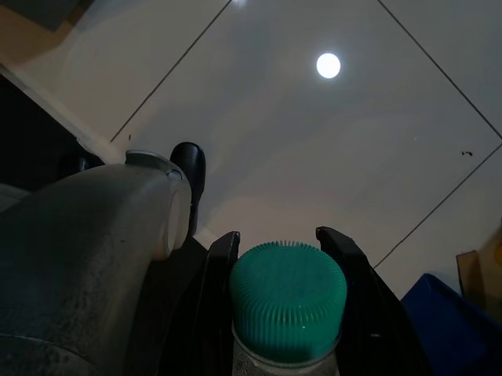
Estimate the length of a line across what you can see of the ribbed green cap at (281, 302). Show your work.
Actual span ≈ 2.5 cm
Edges: (232, 302), (345, 302)
Span in pixels = 345 - 232 = 113 px
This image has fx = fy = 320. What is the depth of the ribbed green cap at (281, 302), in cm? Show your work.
Distance from the camera = focal length × actual span / span in pixels = 320 × 2.5 / 113 = 7.1 cm
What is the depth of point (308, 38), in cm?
57.7
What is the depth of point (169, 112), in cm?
59.5
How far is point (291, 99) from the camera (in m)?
0.591
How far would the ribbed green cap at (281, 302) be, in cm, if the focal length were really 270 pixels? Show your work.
Distance from the camera = focal length × actual span / span in pixels = 270 × 2.5 / 113 = 6.0 cm
